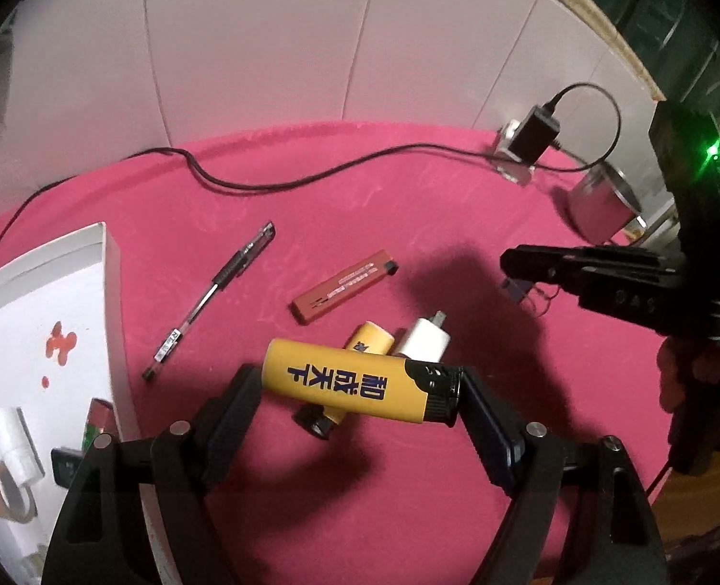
viewer distance to point (439, 285): 23.0cm.
the red lighter near (343, 291) range from camera: 19.8cm.
line length the white box near (113, 280) to the metal cup near (600, 204): 49.2cm.
the white box near (113, 280) z distance from camera: 15.6cm.
the adapter near (535, 135) depth: 26.0cm.
the black pen near (230, 270) vs the yellow lighter near (360, 388) closest: The yellow lighter.
which nearer point (260, 504) or the metal cup near (600, 204): Point (260, 504).
